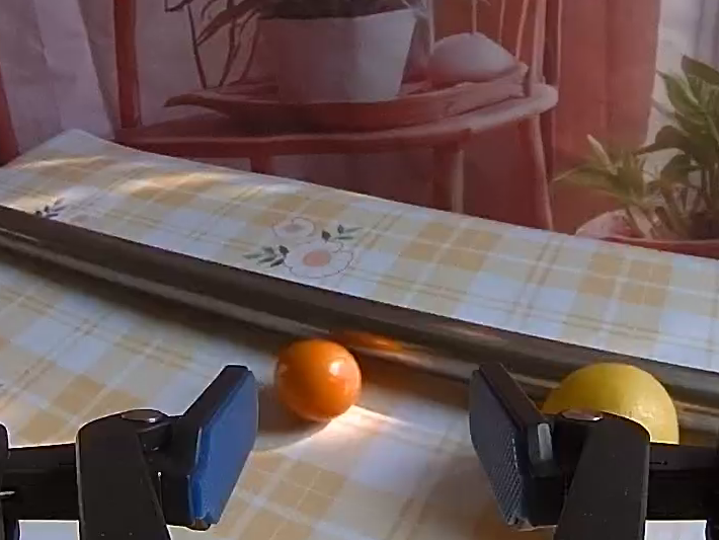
**Question:** To crop this photo so the yellow lemon stays in but the orange near x=316, y=374 is cut off, which side should I trim from, left or right?
A. right
B. left
**Answer:** B

**Question:** Suppose the frame were flipped horizontally; would the orange near x=316, y=374 then be rightward of the yellow lemon?
A. yes
B. no
**Answer:** A

